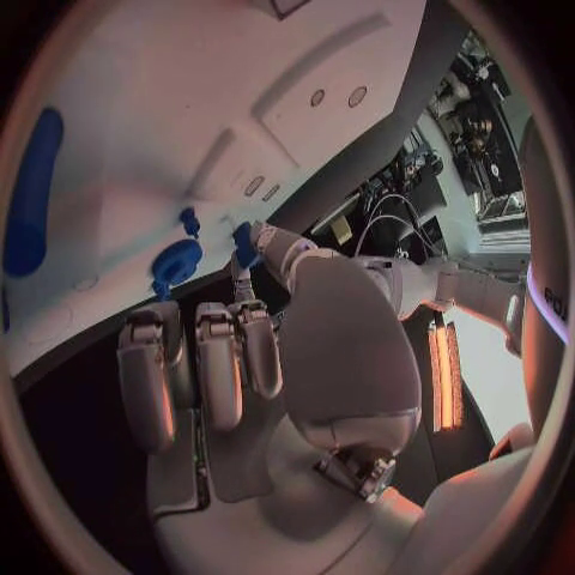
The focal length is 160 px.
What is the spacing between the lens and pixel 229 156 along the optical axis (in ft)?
0.31

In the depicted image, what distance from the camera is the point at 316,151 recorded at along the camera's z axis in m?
0.15

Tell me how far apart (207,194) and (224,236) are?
0.336ft

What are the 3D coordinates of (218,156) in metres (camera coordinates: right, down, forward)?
(-0.042, -0.069, 0.089)

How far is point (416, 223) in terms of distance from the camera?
0.52 meters

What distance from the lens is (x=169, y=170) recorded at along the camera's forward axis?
7.4 cm

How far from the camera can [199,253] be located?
6.62 inches

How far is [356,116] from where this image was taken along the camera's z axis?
125 millimetres

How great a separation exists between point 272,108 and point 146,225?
4.34 inches

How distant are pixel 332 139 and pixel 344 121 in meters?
0.02

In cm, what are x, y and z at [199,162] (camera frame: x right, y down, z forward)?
(-5.5, -6.6, 8.6)

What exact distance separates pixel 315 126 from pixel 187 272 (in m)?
0.18

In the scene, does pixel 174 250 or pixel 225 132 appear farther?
pixel 174 250

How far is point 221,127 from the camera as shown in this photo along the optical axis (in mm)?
75

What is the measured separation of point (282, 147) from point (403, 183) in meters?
0.64

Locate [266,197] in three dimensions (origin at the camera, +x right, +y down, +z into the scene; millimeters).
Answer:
(-19, -86, 180)

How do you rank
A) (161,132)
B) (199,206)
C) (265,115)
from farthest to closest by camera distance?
(199,206) > (265,115) > (161,132)

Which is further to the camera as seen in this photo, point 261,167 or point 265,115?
point 261,167

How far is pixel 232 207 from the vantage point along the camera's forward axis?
0.16 metres

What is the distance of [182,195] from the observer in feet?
0.33

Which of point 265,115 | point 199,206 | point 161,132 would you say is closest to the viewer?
point 161,132

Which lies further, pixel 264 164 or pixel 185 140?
pixel 264 164

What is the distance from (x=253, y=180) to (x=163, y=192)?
8.0 cm
